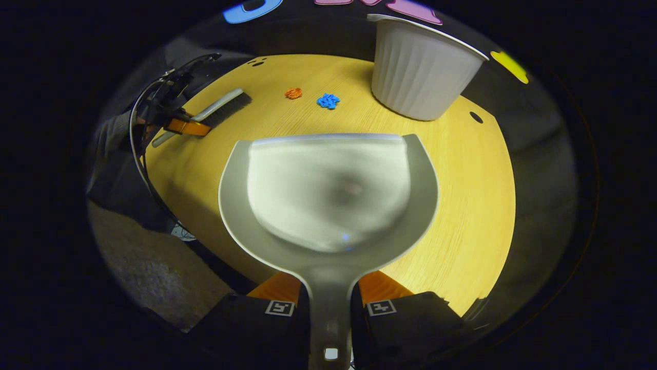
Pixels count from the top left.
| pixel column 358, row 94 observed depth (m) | 0.311 |
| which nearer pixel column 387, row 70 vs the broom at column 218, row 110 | pixel column 387, row 70 |
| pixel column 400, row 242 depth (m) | 0.120 |
